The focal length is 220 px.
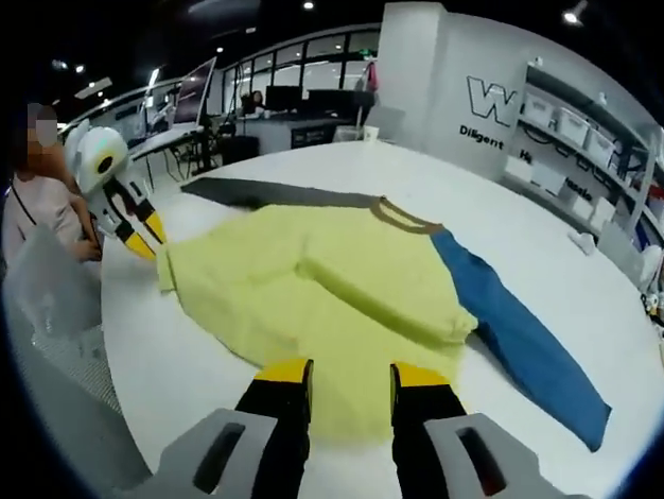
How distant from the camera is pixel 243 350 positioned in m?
0.169

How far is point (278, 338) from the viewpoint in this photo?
0.597 feet

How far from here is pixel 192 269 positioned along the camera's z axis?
23.7 centimetres

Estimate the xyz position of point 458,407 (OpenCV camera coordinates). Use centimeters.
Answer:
(4.5, 5.7, 5.7)

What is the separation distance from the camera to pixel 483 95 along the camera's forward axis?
156.1 centimetres

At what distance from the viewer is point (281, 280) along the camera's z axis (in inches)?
9.29

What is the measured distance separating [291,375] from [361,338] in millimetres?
112

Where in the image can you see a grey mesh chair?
[55, 344]

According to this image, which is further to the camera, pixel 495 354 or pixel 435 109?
pixel 435 109

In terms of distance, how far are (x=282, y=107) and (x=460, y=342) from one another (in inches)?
120.87

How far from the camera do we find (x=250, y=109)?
2.814 m

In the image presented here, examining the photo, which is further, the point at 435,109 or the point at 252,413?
the point at 435,109

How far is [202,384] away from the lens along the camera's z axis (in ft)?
0.454

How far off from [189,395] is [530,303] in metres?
0.421

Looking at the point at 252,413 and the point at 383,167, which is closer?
the point at 252,413

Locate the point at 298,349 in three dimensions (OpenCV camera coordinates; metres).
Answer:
(-0.029, 0.084, 0.175)

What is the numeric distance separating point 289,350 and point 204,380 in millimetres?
82

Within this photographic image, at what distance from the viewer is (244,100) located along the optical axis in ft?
9.944

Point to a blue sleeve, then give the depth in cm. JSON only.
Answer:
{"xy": [523, 355], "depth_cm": 15.5}

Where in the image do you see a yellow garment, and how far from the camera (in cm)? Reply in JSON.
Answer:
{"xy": [332, 281], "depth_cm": 22.7}
